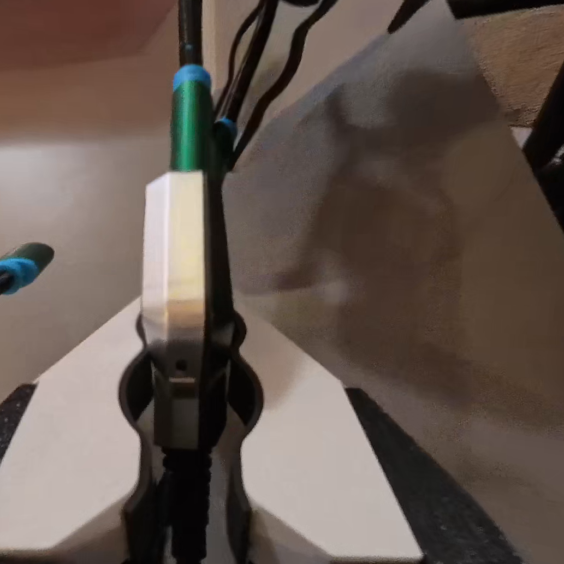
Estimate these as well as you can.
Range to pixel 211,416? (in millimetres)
Roughly 103 millimeters.

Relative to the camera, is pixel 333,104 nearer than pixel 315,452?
No.

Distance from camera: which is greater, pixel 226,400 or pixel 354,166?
Pixel 354,166.

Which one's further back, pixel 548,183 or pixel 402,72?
Pixel 548,183.

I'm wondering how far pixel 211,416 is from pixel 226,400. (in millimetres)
Roughly 8 millimeters.

